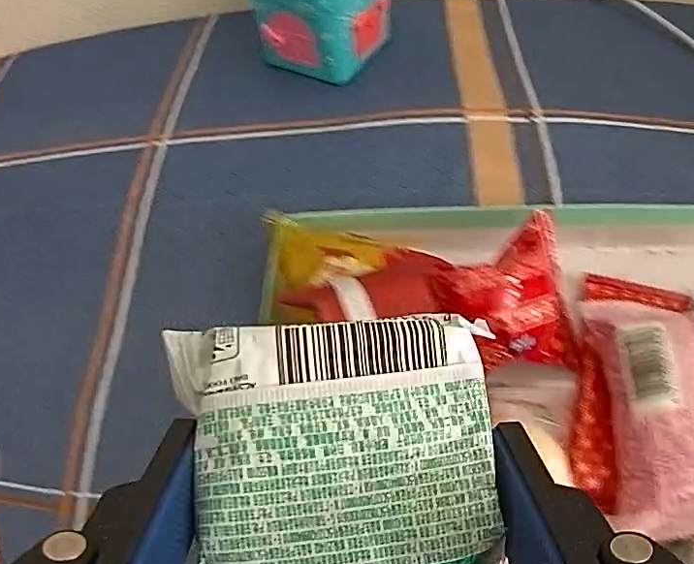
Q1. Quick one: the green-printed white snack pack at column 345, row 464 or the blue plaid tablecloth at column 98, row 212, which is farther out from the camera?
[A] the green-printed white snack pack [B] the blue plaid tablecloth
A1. [B]

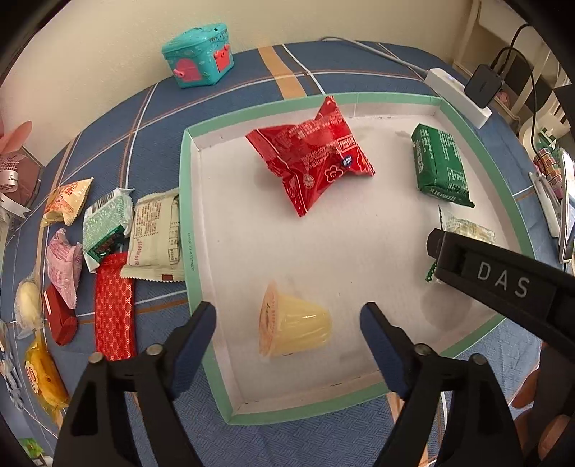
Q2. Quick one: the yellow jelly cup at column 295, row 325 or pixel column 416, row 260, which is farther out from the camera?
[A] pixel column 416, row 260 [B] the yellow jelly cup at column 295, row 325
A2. [A]

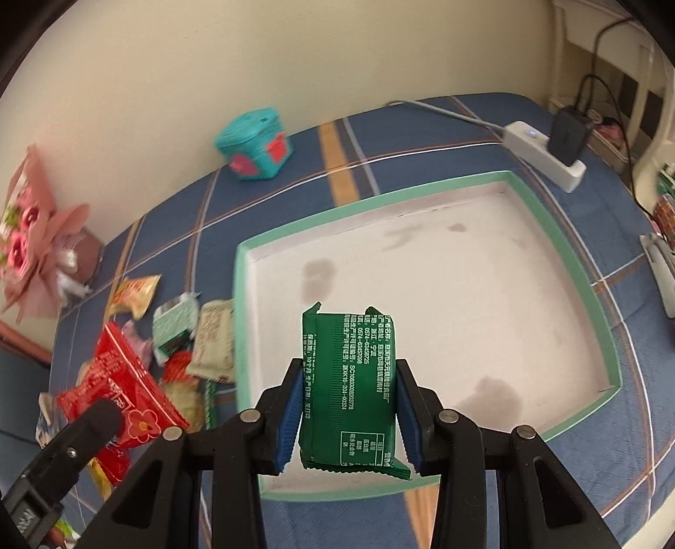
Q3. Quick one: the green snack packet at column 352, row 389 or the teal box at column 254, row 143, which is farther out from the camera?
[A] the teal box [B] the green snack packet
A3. [A]

